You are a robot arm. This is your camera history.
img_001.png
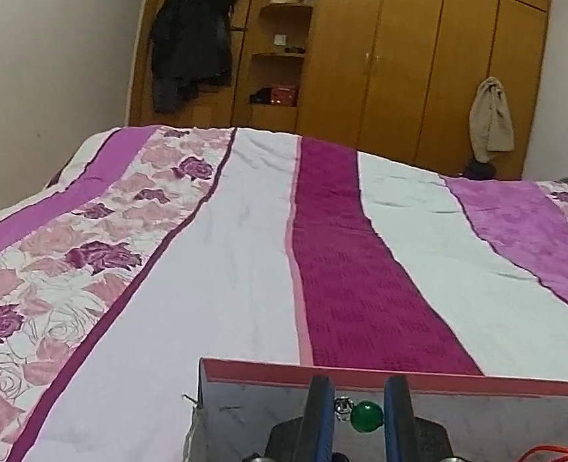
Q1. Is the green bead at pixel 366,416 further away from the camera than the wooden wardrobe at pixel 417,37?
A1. No

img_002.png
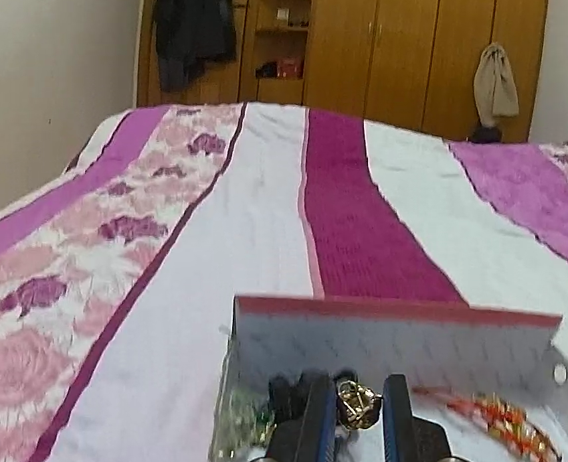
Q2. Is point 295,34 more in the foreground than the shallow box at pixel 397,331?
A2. No

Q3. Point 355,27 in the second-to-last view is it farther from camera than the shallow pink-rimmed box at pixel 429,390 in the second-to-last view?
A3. Yes

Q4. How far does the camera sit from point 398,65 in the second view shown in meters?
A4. 2.38m

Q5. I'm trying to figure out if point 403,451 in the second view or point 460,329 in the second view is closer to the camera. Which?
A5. Point 403,451 in the second view

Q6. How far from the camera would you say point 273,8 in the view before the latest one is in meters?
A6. 2.60m

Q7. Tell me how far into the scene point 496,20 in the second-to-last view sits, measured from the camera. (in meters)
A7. 2.21m

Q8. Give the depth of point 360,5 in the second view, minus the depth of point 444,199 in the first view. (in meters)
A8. 1.20m

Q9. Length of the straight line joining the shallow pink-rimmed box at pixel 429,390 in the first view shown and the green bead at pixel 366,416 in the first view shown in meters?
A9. 0.13m

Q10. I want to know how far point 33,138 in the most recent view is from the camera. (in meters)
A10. 1.87m

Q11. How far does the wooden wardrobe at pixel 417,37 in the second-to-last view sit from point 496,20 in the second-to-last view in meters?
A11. 0.58m

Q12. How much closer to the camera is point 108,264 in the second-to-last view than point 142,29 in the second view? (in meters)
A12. 2.36m

